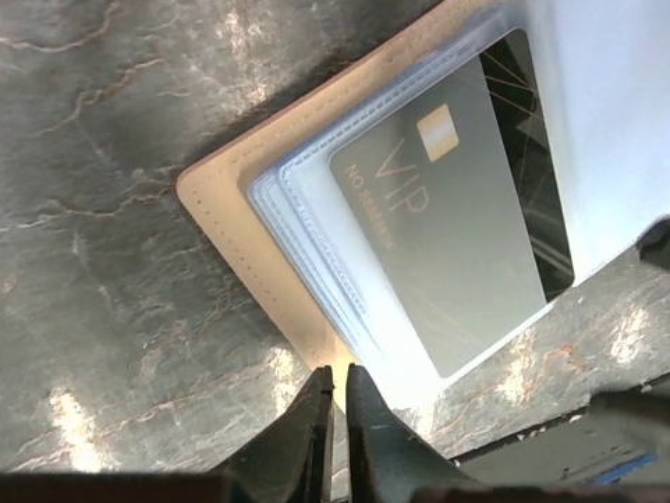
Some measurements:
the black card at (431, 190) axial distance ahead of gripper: 2.5 cm
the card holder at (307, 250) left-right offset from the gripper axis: 0.7 cm to the left
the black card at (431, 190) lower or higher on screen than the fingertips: higher
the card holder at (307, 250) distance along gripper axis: 1.1 cm
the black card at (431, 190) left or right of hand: right
